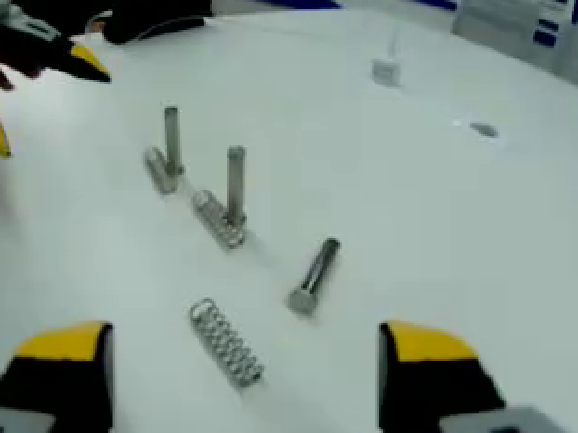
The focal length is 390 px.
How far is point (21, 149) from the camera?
1.033 ft

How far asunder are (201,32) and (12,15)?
51.1cm

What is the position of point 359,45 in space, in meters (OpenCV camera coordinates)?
(0.146, -0.330, 0.711)

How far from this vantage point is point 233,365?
0.614ft

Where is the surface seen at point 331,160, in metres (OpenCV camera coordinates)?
(0.039, -0.050, 0.355)

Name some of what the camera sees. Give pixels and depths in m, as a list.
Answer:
- loose spring (225, 341): 0.198 m

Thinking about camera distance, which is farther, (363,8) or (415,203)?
(363,8)

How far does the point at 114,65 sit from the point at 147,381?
50.7cm

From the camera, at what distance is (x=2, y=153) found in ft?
0.67

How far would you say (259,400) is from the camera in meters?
0.17

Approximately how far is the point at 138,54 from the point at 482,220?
21.96 inches

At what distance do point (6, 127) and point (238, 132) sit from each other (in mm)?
267

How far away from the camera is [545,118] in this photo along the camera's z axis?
518 mm

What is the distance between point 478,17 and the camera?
162.6 cm

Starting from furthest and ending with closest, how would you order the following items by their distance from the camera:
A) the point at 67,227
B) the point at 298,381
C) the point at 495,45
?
the point at 495,45, the point at 67,227, the point at 298,381

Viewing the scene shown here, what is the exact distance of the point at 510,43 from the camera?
1.54 metres

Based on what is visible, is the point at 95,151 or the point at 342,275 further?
the point at 95,151

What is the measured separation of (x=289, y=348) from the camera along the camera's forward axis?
0.20 meters
